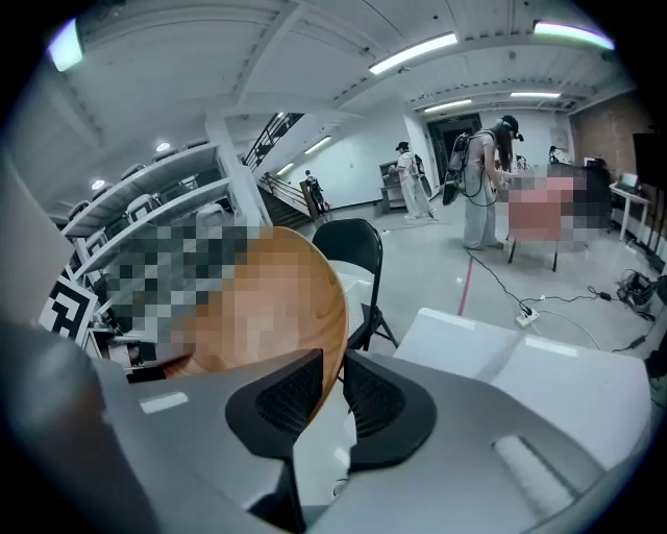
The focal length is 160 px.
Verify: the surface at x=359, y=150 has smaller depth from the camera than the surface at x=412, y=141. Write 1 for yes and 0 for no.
0

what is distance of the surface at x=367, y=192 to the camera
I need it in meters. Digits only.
4.37

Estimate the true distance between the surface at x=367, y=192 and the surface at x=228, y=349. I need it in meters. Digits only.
5.02

